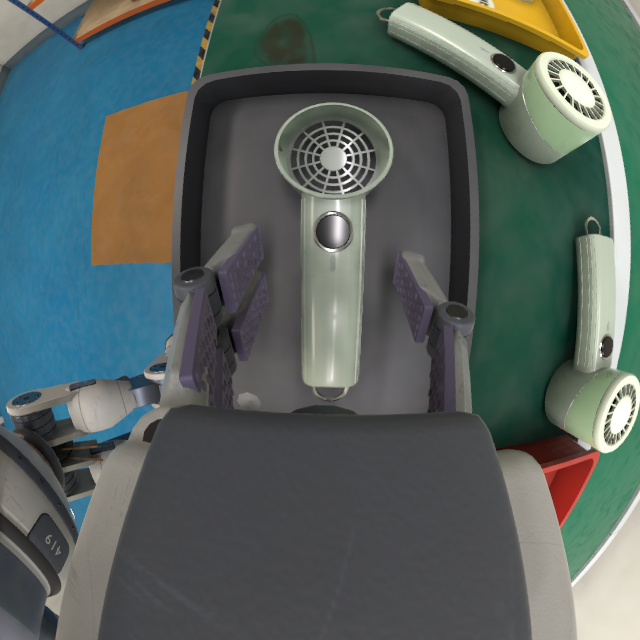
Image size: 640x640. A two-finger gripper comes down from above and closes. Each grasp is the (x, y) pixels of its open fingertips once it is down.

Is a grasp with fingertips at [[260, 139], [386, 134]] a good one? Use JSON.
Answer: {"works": false, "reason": "off_balance"}

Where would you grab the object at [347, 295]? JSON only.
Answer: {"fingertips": [[283, 239], [381, 244]]}

